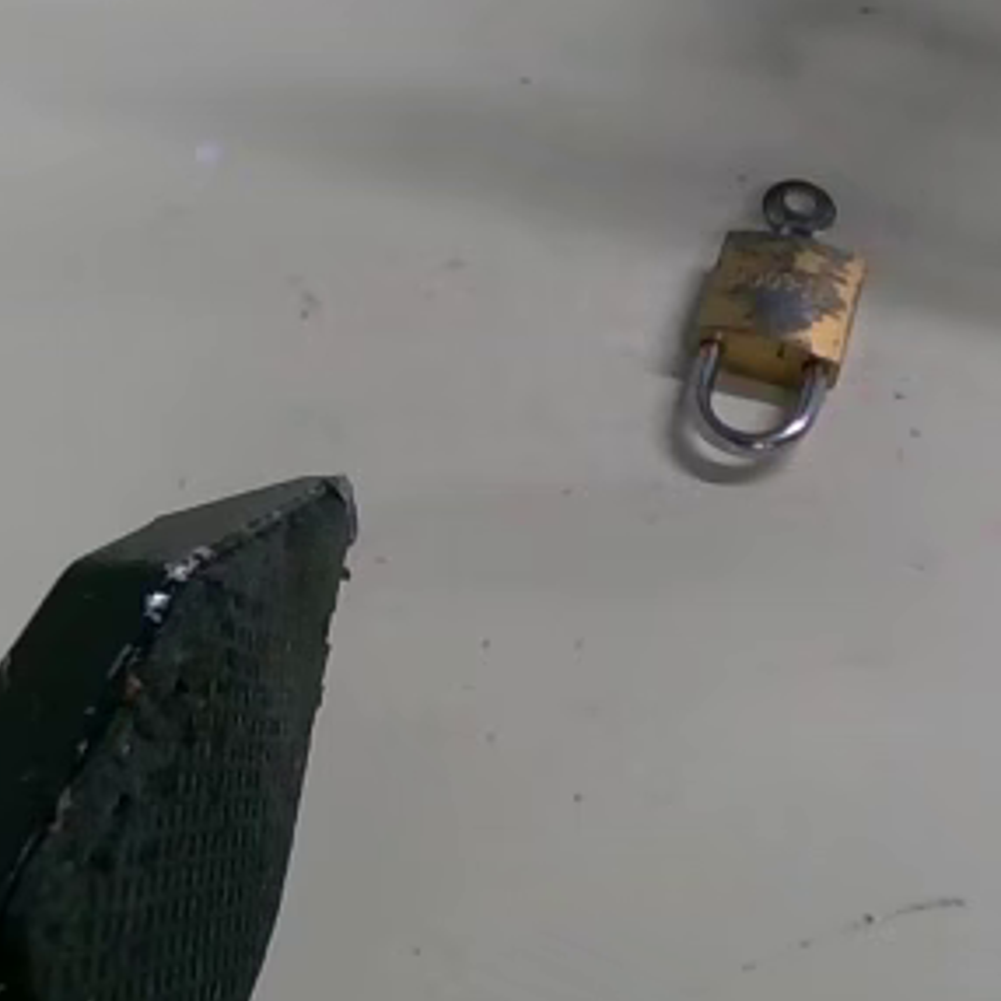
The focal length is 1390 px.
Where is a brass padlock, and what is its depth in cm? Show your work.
Position in the image: (775, 316)
Endpoints: (701, 293), (844, 340)
Size in pixels = sqrt((844 - 701)**2 + (340 - 293)**2) = 151 px
True size ~ 2.2 cm
Depth = focal length * true size / size in pixels = 1390 * 2.2 / 151 = 20.3 cm
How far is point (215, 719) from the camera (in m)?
0.076
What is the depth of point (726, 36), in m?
0.259
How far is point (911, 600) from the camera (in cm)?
18.8
